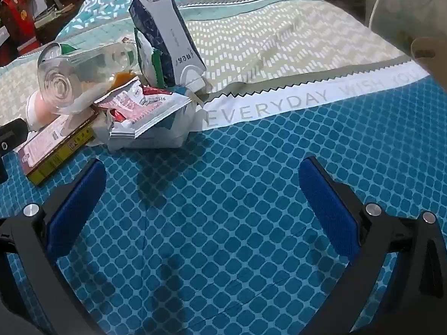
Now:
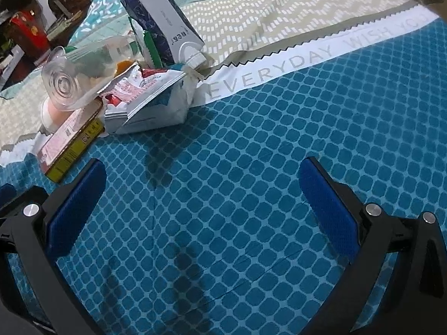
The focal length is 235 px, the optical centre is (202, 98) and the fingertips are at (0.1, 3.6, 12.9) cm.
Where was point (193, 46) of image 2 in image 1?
[196, 70]
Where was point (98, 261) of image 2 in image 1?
[82, 275]
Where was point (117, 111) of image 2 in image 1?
[124, 131]
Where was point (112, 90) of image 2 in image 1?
[110, 102]
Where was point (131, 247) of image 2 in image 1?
[119, 264]
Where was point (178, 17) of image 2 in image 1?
[185, 39]
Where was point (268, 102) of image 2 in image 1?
[264, 138]
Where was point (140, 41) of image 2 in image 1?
[144, 55]
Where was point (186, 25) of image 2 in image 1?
[192, 48]
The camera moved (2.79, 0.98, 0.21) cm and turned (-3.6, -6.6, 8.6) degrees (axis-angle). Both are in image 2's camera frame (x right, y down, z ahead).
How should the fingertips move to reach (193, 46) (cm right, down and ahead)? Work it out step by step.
In image 1: (196, 70)
Lens distortion: small
Without the rotation = (196, 70) rotated by (3.6, 6.6, -8.6) degrees = (218, 54)
Disparity in x = 218 - 193 = 25 px
Pixels from centre = 218 - 202 = 16 px
Depth = (focal length * move right - pixels from centre * move ahead) / disparity = (235 * 2.79 - 16 * 0.21) / 25 = (655.65 - 3.36) / 25 = 652.29 / 25 = 26.1 cm
Right of the camera = (x - centre x) * depth / focal length = (193 - 202) * 26.1 / 235 = -1.0 cm
Down from the camera = (y - centre y) * depth / focal length = (46 - 98) * 26.1 / 235 = -5.8 cm
From the fingertips = (right, down, depth) - fingertips = (-1.0, -5.8, 26.1) - (0.1, 3.6, 12.9) = (-1.1, -9.4, 13.2) cm
Would the fingertips close on that exact spot? no
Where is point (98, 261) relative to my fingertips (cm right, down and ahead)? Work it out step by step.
In image 1: (82, 275)
Lens distortion: noticeable, but triangulation still works here
Without the rotation = (82, 275) rotated by (3.6, 6.6, -8.6) degrees = (142, 259)
Disparity in x = 142 - 98 = 44 px
Pixels from centre = 142 - 202 = -60 px
Depth = (focal length * move right - pixels from centre * move ahead) / disparity = (235 * 2.79 - (-60) * 0.21) / 44 = (655.65 - (-12.6)) / 44 = 668.25 / 44 = 15.2 cm
Right of the camera ~ -9.0 cm
Down from the camera ~ 14.2 cm
From the fingertips = (right, down, depth) - fingertips = (-9.0, 14.2, 15.2) - (0.1, 3.6, 12.9) = (-9.1, 10.6, 2.3) cm
Would the fingertips close on that exact spot? no
